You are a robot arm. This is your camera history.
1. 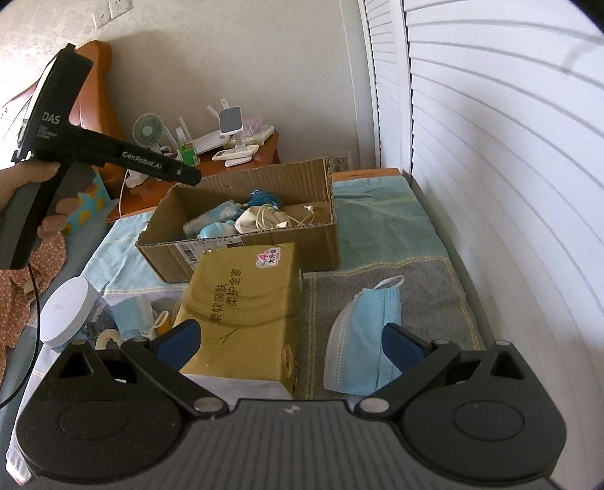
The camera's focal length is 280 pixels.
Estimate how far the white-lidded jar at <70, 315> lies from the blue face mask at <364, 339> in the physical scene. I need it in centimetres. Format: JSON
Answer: {"answer_cm": 28.9}
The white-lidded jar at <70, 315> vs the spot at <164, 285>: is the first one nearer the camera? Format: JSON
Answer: {"answer": true}
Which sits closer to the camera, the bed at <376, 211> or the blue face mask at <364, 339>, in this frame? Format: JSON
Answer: {"answer": "blue face mask"}
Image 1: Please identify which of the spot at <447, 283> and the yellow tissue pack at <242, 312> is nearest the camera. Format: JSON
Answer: {"answer": "yellow tissue pack at <242, 312>"}
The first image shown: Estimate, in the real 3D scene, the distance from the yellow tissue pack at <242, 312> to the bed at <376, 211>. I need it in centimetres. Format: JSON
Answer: {"answer_cm": 22.8}
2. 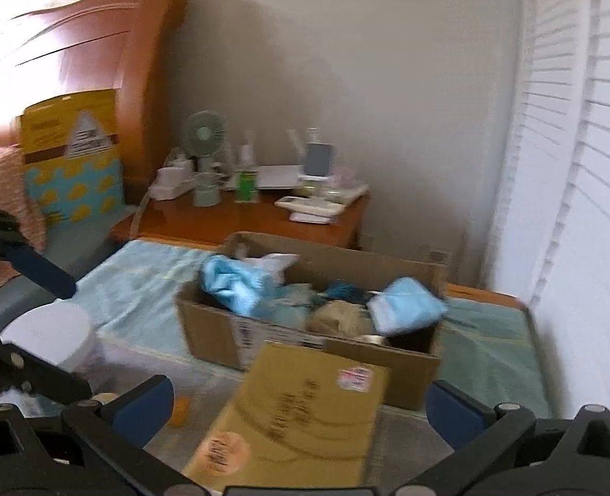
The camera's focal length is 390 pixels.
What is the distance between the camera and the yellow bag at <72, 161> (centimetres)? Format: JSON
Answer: {"answer_cm": 78.2}
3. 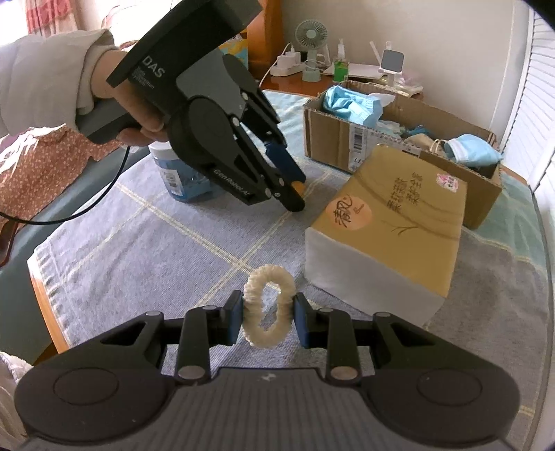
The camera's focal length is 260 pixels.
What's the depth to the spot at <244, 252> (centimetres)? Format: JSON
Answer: {"answer_cm": 22.0}
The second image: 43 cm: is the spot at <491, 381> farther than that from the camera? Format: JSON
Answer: {"answer": false}
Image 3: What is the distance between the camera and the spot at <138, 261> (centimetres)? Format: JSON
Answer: {"answer_cm": 22.2}
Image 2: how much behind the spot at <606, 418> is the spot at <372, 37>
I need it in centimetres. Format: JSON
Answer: {"answer_cm": 77.2}
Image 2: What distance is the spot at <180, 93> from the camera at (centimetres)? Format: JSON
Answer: {"answer_cm": 101.1}
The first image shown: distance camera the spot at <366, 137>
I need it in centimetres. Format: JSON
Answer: {"answer_cm": 87.8}
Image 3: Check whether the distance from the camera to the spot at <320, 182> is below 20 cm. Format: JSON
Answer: {"answer": false}
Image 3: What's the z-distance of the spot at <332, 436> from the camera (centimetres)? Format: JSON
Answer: {"answer_cm": 3.4}
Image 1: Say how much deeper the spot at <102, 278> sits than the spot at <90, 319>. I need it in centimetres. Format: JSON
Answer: {"answer_cm": 13.4}
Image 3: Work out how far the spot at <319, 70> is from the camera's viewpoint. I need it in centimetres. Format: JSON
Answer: {"answer_cm": 72.9}
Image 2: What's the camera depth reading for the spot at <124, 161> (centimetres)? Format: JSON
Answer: {"answer_cm": 89.7}
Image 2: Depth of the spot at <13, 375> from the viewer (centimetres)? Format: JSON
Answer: {"answer_cm": 12.8}
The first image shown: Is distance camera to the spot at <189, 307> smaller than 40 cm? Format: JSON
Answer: {"answer": true}
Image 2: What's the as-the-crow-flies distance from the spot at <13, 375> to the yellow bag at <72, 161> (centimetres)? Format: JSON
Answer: {"answer_cm": 81.5}
